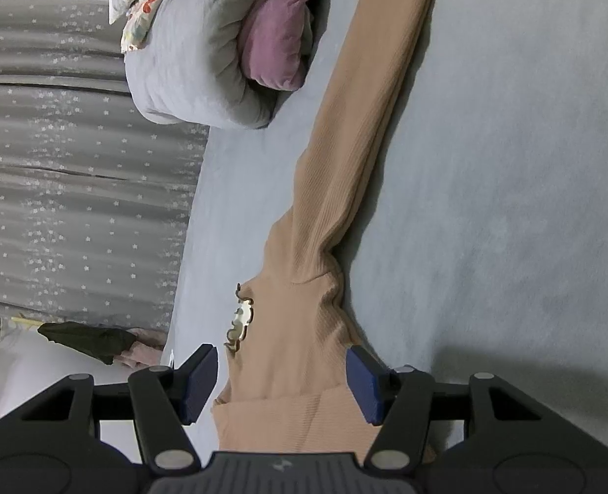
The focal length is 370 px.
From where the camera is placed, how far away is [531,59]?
12.9cm

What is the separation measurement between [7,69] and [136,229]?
1.52 m

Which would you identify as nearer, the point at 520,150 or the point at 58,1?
the point at 520,150

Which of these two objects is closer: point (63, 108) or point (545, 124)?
point (545, 124)

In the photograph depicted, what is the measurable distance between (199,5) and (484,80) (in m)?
0.36

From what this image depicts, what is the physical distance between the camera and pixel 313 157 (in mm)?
305

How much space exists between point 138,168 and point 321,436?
234.8 centimetres

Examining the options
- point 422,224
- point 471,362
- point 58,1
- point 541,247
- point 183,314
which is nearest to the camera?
point 541,247

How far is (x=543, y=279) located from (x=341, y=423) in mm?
151

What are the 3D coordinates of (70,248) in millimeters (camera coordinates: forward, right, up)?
(2245, -1668, 8)

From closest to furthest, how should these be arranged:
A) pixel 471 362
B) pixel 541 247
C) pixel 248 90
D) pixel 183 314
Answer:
pixel 541 247, pixel 471 362, pixel 248 90, pixel 183 314

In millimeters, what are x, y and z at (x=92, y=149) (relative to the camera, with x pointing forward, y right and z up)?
(2047, -1362, 656)

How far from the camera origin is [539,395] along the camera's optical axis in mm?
110

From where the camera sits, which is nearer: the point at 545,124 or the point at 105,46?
the point at 545,124

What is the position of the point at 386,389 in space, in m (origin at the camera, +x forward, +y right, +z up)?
(0.094, 0.023, -0.039)

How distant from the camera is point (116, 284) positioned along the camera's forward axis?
2.45 m

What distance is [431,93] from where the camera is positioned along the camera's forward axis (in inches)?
7.86

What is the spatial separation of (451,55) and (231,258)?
510 millimetres

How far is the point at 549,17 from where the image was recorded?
116mm

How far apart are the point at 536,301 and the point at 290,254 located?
0.789ft

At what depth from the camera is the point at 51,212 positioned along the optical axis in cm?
209.9

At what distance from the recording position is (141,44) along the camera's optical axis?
0.51 meters

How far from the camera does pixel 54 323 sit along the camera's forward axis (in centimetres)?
228.3
